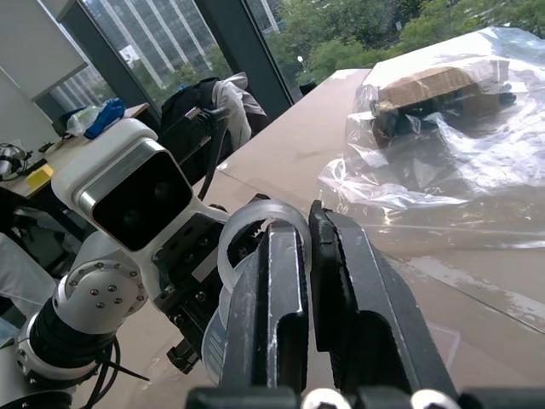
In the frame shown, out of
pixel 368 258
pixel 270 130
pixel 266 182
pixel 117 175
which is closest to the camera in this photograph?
pixel 368 258

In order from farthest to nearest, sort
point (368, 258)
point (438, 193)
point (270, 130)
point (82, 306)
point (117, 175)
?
1. point (270, 130)
2. point (438, 193)
3. point (82, 306)
4. point (117, 175)
5. point (368, 258)

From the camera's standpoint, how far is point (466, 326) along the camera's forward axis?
25.0cm

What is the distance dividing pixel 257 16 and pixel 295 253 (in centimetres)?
129.8

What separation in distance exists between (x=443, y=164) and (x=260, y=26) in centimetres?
105.9

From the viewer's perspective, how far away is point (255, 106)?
100.8 centimetres

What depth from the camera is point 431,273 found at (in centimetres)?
29.2

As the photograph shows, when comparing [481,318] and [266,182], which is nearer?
[481,318]

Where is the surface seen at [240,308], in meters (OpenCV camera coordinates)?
(-0.005, 0.020, 0.064)

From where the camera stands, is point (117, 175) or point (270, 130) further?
point (270, 130)

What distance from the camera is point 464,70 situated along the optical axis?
0.38 meters

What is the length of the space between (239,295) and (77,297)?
21.2 cm

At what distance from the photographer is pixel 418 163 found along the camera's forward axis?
0.36 metres

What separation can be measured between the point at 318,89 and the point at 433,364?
29.10 inches

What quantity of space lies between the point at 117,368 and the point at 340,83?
64.2 centimetres

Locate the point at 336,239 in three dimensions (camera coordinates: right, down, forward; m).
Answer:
(0.016, 0.008, 0.079)

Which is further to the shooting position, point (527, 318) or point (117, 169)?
point (527, 318)

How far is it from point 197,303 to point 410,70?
0.41 meters

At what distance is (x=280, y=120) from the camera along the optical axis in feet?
2.29

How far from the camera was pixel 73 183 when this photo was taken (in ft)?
0.45

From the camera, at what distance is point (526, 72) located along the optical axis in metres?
0.34

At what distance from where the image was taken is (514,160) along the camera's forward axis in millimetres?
301

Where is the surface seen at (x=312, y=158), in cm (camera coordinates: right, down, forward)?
(6.8, -7.2, 51.6)
